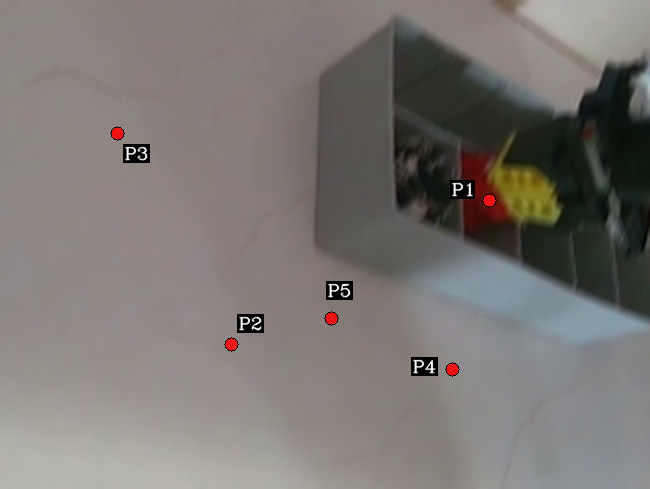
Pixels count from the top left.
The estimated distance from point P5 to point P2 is 85 mm.
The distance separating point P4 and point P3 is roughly 300 mm.
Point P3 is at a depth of 455 mm.
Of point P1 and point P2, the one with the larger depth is point P1.
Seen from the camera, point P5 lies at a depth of 522 mm.
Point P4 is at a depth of 586 mm.
